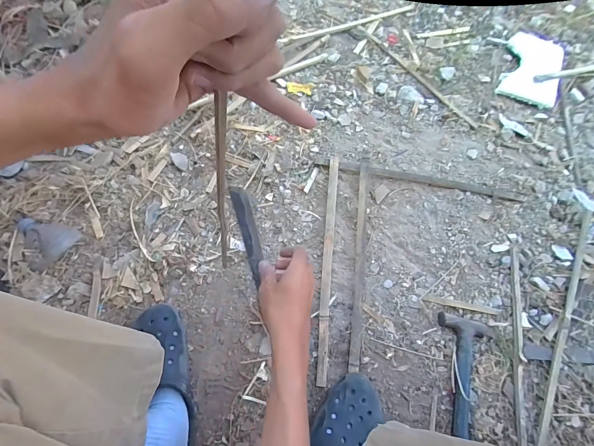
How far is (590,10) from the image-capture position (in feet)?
3.337

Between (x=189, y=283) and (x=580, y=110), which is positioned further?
(x=580, y=110)

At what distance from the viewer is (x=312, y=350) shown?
62.4cm

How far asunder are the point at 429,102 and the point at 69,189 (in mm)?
910

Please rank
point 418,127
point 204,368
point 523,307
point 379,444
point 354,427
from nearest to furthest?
1. point 379,444
2. point 354,427
3. point 204,368
4. point 523,307
5. point 418,127

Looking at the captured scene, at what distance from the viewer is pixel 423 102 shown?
0.884 metres

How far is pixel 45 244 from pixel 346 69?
84.2cm

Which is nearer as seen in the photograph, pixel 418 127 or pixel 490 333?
pixel 490 333

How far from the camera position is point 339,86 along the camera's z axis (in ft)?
2.944

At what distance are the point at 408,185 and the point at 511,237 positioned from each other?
25.4 cm

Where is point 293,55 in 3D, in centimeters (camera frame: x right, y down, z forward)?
(-1.1, -46.9, 91.3)

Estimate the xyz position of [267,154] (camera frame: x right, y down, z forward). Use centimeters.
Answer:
(-7.2, -16.4, 78.4)

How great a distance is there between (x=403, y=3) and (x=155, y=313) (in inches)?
44.46

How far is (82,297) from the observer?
63.0 centimetres

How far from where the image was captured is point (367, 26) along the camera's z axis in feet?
3.204

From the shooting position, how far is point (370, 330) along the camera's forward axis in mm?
649

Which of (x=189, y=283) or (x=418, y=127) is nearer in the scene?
(x=189, y=283)

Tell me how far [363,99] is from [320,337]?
0.631 meters

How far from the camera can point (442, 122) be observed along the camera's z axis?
2.837ft

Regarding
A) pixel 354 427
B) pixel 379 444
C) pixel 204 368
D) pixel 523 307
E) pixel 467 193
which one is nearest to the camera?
pixel 379 444

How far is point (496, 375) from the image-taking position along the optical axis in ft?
2.034

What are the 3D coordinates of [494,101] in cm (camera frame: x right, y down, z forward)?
(54.3, -33.3, 89.2)

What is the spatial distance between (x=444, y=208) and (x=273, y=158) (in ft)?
1.384
